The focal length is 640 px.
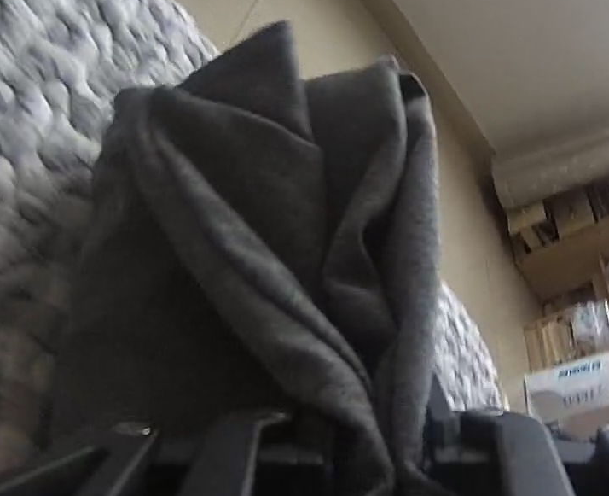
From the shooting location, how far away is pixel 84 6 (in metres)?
0.265

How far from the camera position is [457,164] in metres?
2.295

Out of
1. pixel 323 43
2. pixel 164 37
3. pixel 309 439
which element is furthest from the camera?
pixel 323 43

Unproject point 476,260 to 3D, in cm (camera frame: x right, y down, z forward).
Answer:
(55.9, 4.3, 203.6)

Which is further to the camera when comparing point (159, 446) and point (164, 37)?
point (164, 37)

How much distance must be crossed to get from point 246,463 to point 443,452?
36 mm

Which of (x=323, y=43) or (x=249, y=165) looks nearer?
(x=249, y=165)

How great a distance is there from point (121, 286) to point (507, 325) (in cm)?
202.2

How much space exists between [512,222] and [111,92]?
2.315 metres

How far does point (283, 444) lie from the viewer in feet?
0.341

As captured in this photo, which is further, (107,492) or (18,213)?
(18,213)

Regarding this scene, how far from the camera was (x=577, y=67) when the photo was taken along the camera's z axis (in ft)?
7.355

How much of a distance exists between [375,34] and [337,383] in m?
2.164

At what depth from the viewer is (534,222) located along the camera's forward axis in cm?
236.1

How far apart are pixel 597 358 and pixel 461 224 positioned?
2.034 ft

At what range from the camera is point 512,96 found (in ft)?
7.765

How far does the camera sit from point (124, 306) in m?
0.168

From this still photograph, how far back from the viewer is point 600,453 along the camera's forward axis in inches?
3.63

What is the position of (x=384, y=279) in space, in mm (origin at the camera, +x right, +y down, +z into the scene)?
(17, 7, 136)

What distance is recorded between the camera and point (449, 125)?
2.374 meters

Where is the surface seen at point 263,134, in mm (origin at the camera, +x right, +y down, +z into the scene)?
(-10, -26, 146)

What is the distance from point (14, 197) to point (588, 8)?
7.757ft

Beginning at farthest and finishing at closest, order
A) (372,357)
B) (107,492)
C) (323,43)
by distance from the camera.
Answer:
(323,43)
(372,357)
(107,492)
